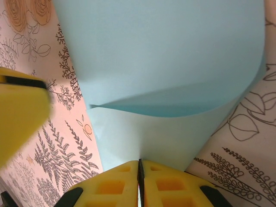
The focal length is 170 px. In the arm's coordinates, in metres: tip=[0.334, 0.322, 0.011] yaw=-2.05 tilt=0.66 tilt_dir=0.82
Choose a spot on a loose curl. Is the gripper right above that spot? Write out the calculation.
Loose curl: at (164, 51)
Spot straight below the gripper: (142, 166)
Offset right in the image ≈ 0.013 m
Offset up in the image ≈ 0.061 m
Image right, in the arm's axes = (cos(yaw), sin(yaw)) = (cos(-2.05), sin(-2.05)) = (-0.461, -0.887)
Image up, in the arm's axes = (-sin(yaw), cos(yaw)) = (0.887, -0.461)
Move = offset right × image right + offset up × image up = 0.013 × (-0.461, -0.887) + 0.061 × (0.887, -0.461) = (0.048, -0.040) m
New position = tip + move = (0.334, 0.322) + (0.048, -0.040) = (0.382, 0.282) m
Distance to move = √(0.048² + (-0.040)²) = 0.062 m
Lined up (within 0.02 m)? 0.062 ≥ 0.02, so no
